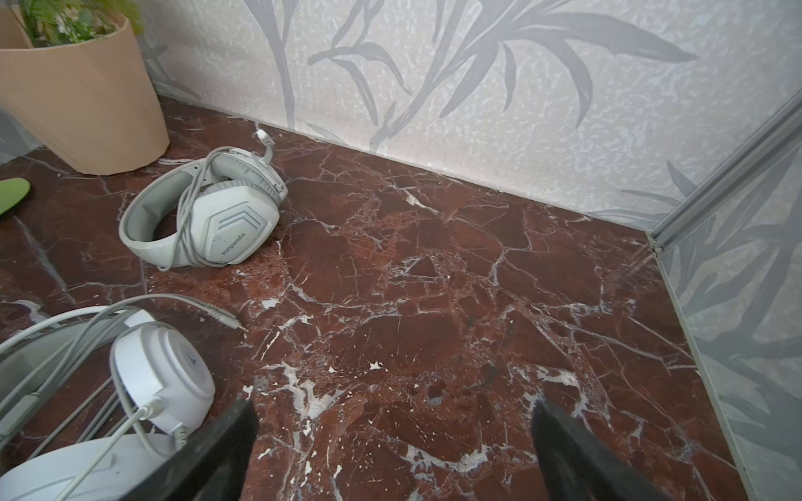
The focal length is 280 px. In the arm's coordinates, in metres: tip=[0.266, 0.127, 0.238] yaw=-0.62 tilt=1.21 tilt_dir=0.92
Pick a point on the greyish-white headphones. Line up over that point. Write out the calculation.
Greyish-white headphones: at (227, 218)
Spot straight below the gripper: (370, 487)
Gap right in the image ≈ -0.183 m
Gap up in the image ≈ 0.234 m
Image right, in the arm's axes = (cos(yaw), sin(yaw)) = (cos(-0.62), sin(-0.62)) = (0.814, -0.581)
Image up, in the arm's axes = (-sin(yaw), cos(yaw)) = (0.581, 0.814)
Move = gap right * image right + gap up * image up = -0.183 * (0.814, -0.581) + 0.234 * (0.581, 0.814) = (-0.013, 0.297) m
Goal = tip + move = (0.266, 0.127) + (-0.013, 0.297) = (0.253, 0.424) m
Length of the move = sqrt((-0.013)^2 + 0.297^2) = 0.297 m
Lined up already (within 0.02 m)? 0.297 >= 0.02, so no
